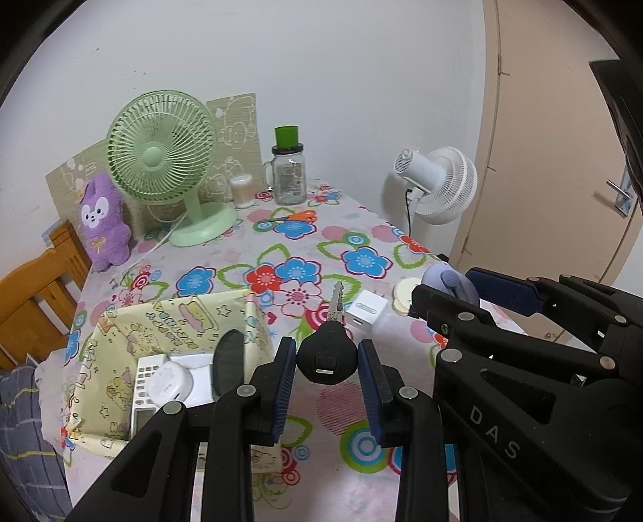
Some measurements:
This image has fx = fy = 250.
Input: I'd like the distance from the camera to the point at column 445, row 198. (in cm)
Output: Looks like 67.7 cm.
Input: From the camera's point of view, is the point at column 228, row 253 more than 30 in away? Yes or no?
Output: No
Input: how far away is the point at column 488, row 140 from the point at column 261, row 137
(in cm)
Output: Approximately 103.7 cm.
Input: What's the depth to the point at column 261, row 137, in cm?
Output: I'd say 55.1 cm.
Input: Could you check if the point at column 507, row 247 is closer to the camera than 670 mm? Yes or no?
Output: No
